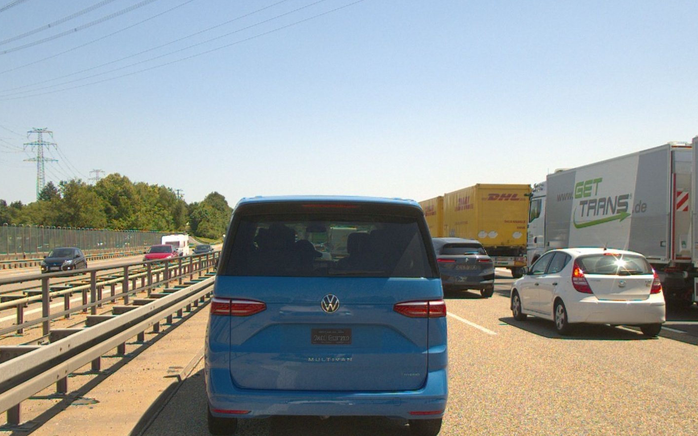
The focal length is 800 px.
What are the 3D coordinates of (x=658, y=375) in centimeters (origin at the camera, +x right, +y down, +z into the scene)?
(370, 181, 971)

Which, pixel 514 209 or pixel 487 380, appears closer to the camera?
pixel 487 380

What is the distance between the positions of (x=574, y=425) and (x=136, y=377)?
4.52 meters

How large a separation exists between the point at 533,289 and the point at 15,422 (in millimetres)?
11641

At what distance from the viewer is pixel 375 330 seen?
5660 mm

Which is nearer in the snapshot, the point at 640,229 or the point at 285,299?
the point at 285,299

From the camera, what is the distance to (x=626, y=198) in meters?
19.9

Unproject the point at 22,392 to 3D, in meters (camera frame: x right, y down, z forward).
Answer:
(-2.11, 1.07, 5.05)

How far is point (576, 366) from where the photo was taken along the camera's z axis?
1031 centimetres

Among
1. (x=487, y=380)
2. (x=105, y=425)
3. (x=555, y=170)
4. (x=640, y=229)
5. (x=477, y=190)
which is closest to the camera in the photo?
(x=105, y=425)

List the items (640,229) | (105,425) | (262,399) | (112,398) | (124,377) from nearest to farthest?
1. (262,399)
2. (105,425)
3. (112,398)
4. (124,377)
5. (640,229)

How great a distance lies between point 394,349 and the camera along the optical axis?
5.64m

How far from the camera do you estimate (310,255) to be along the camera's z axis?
605cm

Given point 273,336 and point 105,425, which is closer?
point 273,336

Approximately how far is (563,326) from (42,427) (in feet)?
33.1

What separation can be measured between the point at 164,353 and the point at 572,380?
5080 mm

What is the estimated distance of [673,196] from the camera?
1756 centimetres

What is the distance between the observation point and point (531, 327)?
15147 mm

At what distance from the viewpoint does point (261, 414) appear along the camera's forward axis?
5.50 m

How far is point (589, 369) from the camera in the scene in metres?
10.1

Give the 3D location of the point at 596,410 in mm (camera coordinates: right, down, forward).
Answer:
(2319, 1716, 7563)

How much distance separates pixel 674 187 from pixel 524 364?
8944 mm

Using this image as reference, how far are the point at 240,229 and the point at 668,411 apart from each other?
4.54 meters
